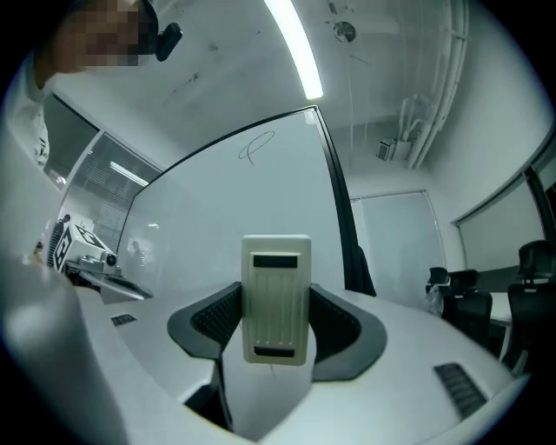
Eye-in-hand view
(1) please estimate depth for pixel (181, 146)
A rough figure will do.
Solution: 157 cm
(2) Pixel (352, 196) is how far from the camera? A rough figure will do.
Solution: 186 cm
(3) Which object, pixel (201, 202) or pixel (217, 271), has more distance to the camera?
Solution: Pixel (201, 202)
(4) Would you say pixel (281, 175) sits under 40 cm away from the camera? (yes/no)
Solution: Yes
(5) What's the z-distance of pixel (201, 219) from the camera? A rough figure will do.
Solution: 26 cm
(6) For this image, determine the depth of pixel (243, 176). A rough figure will do.
Solution: 26 cm
